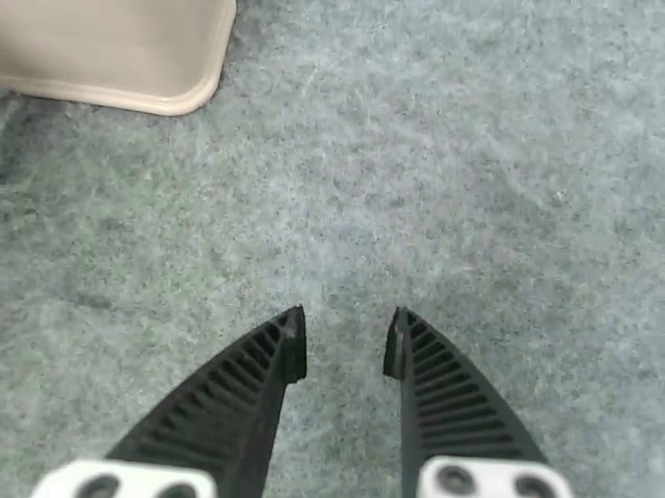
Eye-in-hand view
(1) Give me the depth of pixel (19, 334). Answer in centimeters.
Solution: Depth: 16.2 cm.
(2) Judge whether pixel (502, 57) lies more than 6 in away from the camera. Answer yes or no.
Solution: yes
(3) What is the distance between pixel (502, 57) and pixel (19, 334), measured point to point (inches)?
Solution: Around 8.6 in.
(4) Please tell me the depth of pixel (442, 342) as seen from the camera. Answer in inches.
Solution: Depth: 4.6 in.
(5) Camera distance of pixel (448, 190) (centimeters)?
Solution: Roughly 18.5 cm.
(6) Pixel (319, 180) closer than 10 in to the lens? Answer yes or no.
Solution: yes
